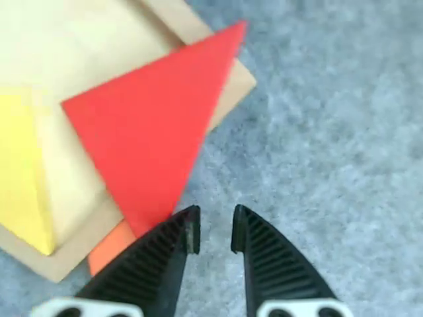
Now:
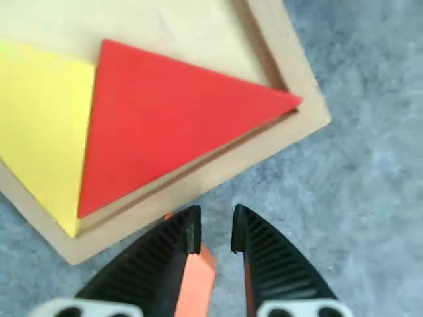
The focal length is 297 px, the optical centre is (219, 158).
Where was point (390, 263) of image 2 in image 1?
[325, 212]
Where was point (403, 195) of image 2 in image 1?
[315, 138]
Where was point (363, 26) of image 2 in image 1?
out of view
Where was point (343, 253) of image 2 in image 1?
[272, 210]
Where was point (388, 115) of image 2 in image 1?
[271, 58]
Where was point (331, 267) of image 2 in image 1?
hidden
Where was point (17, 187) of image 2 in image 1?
out of view
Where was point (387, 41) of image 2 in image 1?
out of view
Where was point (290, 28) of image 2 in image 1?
out of view
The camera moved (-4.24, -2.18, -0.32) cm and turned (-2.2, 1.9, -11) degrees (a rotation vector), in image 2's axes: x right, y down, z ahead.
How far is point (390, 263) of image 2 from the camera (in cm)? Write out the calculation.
Same point in image 1: (325, 212)
Lens distortion: small
With the camera's turn undone = (325, 212) rotated by (2.2, -1.9, 11) degrees = (302, 218)
Shift in x = 302 - 390 = -88 px
Pixels from centre = 302 - 219 = 83 px
Depth = (focal length × move right - pixels from centre × move ahead) / shift = (297 × (-4.24) - 83 × (-0.32)) / (-88) = (-1259.28 - (-26.56)) / (-88) = -1232.72 / (-88) = 14.0 cm
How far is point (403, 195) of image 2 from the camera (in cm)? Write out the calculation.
Same point in image 1: (315, 138)
Lens distortion: small
With the camera's turn undone = (315, 138) rotated by (2.2, -1.9, 11) degrees = (308, 144)
Shift in x = 308 - 403 = -95 px
Pixels from centre = 308 - 219 = 89 px
Depth = (focal length × move right - pixels from centre × move ahead) / shift = (297 × (-4.24) - 89 × (-0.32)) / (-95) = (-1259.28 - (-28.48)) / (-95) = -1230.8 / (-95) = 13.0 cm
